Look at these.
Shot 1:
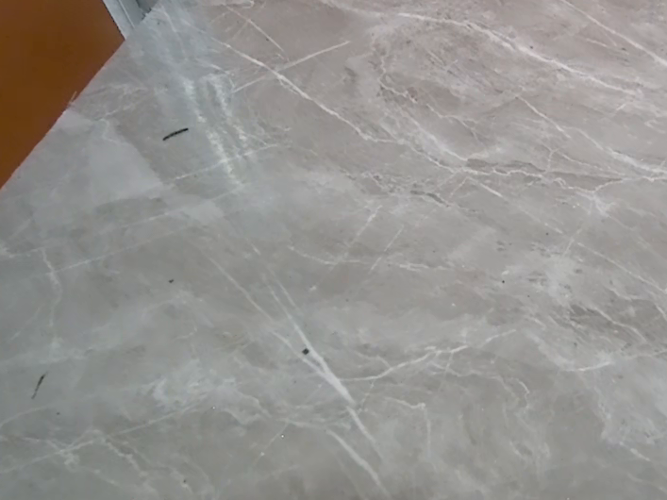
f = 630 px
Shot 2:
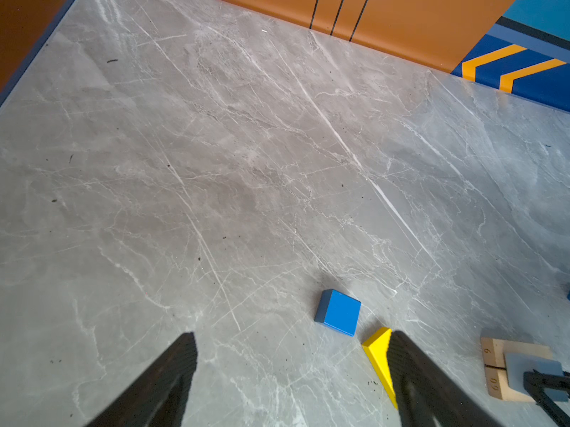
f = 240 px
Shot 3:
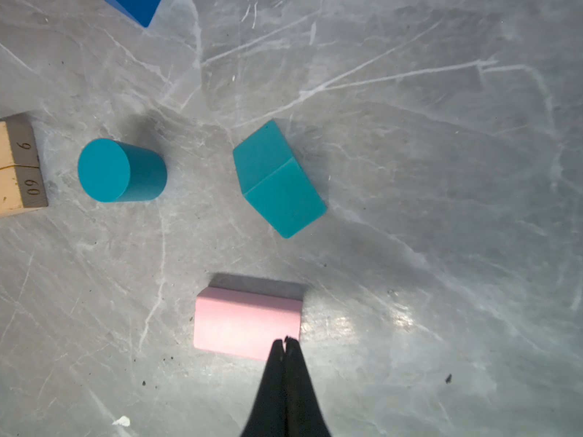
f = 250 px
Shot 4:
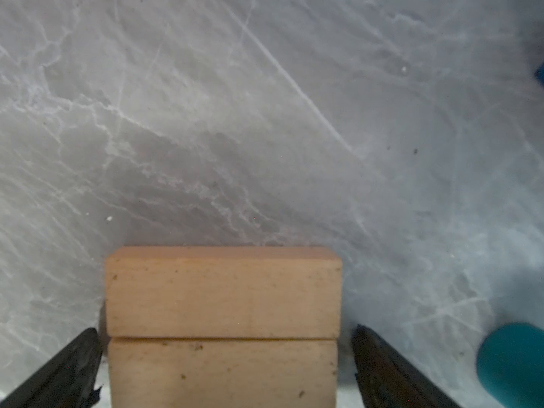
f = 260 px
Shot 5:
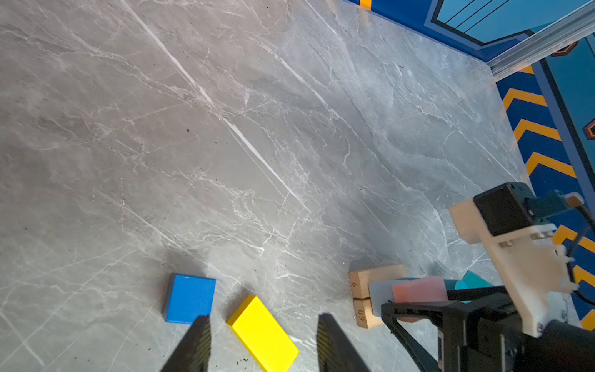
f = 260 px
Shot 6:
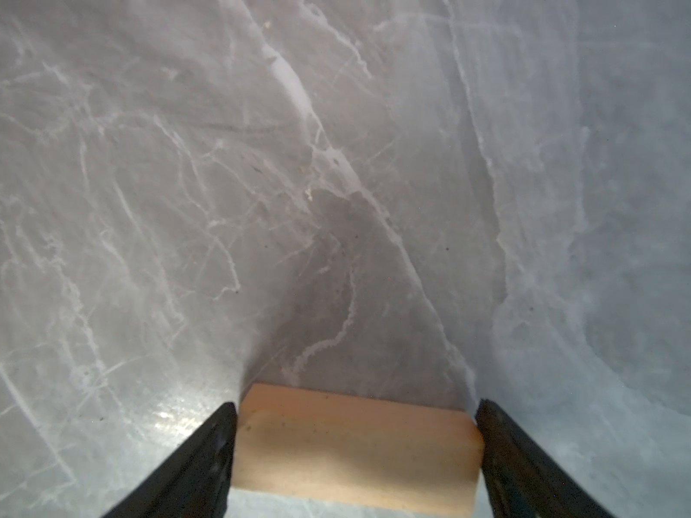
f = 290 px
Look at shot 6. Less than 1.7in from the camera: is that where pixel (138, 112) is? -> No.
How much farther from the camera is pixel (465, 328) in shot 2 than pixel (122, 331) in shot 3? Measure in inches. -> 4.0in.
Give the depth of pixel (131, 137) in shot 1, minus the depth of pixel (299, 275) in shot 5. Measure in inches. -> 3.2in.
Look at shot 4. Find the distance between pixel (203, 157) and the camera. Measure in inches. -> ~3.5in.
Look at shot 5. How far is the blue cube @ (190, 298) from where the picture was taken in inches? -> ~6.9in.
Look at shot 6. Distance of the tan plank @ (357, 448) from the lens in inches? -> ~3.4in.
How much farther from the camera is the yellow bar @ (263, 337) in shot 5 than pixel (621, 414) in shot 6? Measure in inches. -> 4.4in.
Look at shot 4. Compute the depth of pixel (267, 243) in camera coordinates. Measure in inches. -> ~3.8in.
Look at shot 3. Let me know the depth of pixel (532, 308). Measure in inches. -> ~5.3in.
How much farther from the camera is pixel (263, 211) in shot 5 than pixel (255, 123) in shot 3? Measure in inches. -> 4.7in.
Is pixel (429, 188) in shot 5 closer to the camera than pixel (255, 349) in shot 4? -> No.
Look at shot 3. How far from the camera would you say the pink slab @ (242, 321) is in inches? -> ~5.3in.
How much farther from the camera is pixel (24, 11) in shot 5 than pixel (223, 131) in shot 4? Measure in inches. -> 3.6in.
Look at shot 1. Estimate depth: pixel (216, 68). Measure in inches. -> ~14.5in.
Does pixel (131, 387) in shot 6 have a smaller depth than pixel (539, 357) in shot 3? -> Yes.
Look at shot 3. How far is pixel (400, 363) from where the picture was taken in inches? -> ~5.7in.
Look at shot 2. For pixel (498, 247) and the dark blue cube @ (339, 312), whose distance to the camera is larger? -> Pixel (498, 247).
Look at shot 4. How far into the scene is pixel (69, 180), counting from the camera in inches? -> ~3.2in.
